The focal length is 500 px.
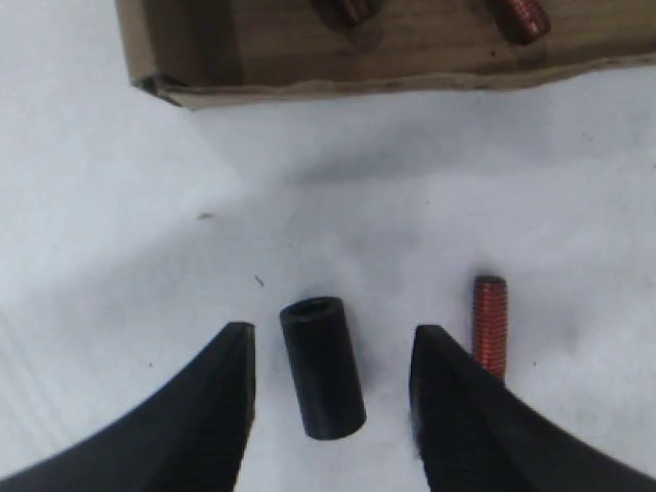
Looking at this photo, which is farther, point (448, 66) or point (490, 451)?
point (448, 66)

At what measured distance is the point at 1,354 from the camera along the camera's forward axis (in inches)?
5.58

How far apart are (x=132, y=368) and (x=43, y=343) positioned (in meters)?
0.025

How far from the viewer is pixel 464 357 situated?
0.321ft

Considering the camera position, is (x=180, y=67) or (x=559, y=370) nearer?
(x=180, y=67)

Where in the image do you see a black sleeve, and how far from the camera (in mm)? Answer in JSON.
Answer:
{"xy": [323, 364], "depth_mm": 135}

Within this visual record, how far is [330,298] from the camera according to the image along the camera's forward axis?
14.7 centimetres

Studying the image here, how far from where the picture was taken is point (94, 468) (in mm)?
61

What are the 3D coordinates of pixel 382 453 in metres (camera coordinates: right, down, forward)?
(0.017, 0.070, 0.156)

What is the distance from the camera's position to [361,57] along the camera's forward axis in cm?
14.1

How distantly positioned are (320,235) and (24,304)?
8.4cm

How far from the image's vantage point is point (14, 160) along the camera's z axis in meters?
0.136

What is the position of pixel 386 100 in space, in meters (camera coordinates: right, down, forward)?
(0.017, -0.035, 0.144)

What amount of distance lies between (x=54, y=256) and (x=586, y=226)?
0.154m

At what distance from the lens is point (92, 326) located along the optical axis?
14.3cm

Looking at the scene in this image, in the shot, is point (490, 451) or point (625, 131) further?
point (625, 131)

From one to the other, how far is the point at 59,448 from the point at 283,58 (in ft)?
0.417

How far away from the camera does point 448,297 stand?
0.501ft
